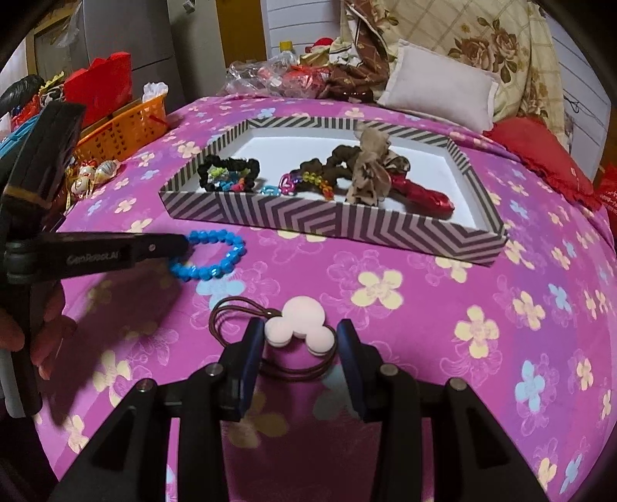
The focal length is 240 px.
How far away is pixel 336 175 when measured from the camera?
20.7cm

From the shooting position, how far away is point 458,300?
144 millimetres

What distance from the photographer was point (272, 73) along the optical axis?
0.733 metres

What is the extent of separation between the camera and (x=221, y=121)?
0.488m

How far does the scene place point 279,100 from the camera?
60.7 cm

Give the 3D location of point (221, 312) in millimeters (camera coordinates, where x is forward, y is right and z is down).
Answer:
(155, -52, 33)

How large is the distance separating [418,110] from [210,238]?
76.9cm

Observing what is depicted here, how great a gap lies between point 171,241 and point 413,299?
18.5 cm

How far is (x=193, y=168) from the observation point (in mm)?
248

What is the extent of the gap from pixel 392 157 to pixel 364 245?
10.9 centimetres

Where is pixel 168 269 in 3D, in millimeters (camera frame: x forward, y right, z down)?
(182, -111, 5)

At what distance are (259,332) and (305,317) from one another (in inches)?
1.16

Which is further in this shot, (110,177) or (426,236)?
(110,177)

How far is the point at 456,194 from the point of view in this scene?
0.225 metres

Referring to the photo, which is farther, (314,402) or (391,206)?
(391,206)

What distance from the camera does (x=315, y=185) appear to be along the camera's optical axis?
235 mm

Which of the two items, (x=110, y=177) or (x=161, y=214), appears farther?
(x=110, y=177)

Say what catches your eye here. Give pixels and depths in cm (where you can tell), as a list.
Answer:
- red cushion [540, 154]
- orange basket [123, 127]: 39.4 cm
- pale pink mouse-head charm [301, 322]: 12.3 cm
- box [332, 220]: 17.5 cm
- bracelet [220, 255]
- pale pillow [444, 85]
